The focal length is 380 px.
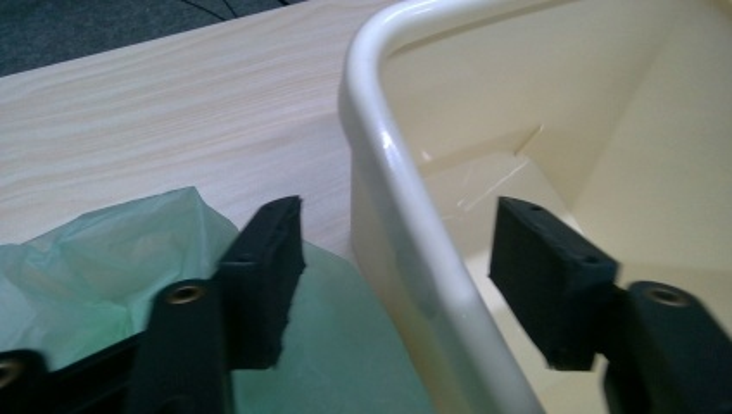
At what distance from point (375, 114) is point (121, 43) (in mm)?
1239

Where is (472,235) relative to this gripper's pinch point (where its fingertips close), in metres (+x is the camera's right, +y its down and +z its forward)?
(0.057, 0.010, 0.122)

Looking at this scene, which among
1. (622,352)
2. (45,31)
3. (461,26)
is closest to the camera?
(622,352)

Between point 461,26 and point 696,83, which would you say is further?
point 696,83

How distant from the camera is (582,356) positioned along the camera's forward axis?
6.8cm

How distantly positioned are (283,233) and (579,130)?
0.20 metres

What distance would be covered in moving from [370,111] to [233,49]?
239mm

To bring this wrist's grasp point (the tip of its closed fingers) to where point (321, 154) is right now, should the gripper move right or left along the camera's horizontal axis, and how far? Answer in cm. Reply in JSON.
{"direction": "left", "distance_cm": 3.9}

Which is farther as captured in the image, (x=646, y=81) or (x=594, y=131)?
(x=594, y=131)

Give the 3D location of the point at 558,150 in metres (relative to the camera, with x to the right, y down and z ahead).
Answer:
(0.119, -0.035, 0.232)

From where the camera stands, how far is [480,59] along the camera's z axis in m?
0.15

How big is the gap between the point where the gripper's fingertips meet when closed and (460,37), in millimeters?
68

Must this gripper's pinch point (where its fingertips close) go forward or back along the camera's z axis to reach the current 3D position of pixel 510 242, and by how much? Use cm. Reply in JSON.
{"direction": "back", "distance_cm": 3.2}

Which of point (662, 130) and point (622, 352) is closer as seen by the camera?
point (622, 352)

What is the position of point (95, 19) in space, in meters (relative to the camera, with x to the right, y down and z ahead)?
(-0.759, -0.528, 1.044)

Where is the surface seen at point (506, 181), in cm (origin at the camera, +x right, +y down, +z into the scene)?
(9.3, -1.7, 24.8)

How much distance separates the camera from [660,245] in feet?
0.63

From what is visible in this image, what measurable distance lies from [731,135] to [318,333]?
0.21m

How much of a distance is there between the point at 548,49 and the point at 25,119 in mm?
315

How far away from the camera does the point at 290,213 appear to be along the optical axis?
92 millimetres

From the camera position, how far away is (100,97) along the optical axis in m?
0.26

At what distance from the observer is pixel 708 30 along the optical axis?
13.7 cm

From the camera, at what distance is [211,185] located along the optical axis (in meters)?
0.24

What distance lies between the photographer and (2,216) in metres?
0.22

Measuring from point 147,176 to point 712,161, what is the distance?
0.979 ft

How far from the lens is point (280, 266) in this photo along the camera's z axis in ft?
0.26

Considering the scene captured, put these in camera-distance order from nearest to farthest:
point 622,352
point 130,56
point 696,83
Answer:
1. point 622,352
2. point 696,83
3. point 130,56
